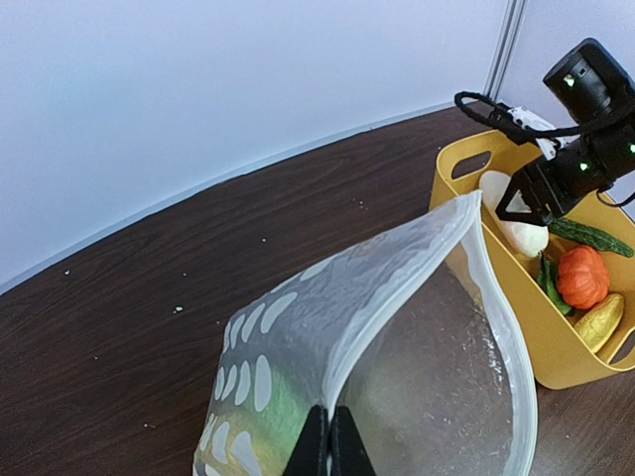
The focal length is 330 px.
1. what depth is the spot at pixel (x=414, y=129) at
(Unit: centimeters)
57 cm
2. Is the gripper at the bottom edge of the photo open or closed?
It is closed, with its fingertips together on the edge of the grey item.
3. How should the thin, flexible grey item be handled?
Pinch its edge and lift gently.
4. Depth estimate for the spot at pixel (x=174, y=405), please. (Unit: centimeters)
30 cm
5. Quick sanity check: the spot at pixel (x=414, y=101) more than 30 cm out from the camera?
yes
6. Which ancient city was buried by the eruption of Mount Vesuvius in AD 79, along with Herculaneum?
Pompeii was buried by that eruption.
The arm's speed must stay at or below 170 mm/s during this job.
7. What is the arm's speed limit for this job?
The speed limit is 170 mm/s.
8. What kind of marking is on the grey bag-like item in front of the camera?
It has rows of pale oval shapes on it.
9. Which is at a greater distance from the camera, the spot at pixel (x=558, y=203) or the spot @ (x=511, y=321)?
the spot at pixel (x=558, y=203)
